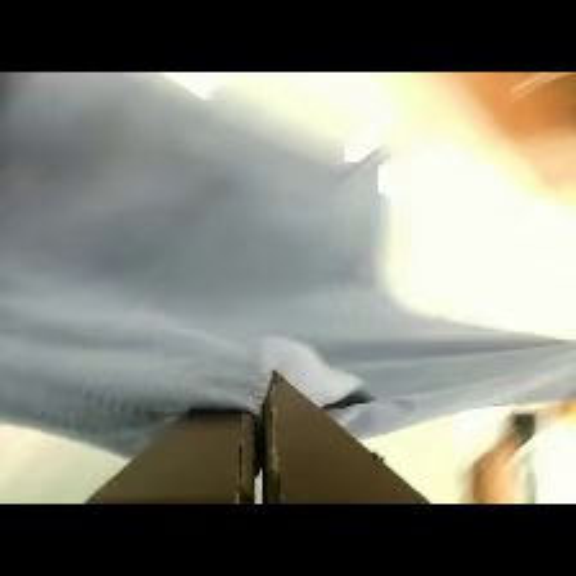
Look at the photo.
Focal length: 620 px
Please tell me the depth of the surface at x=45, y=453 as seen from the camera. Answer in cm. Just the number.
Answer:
36.4
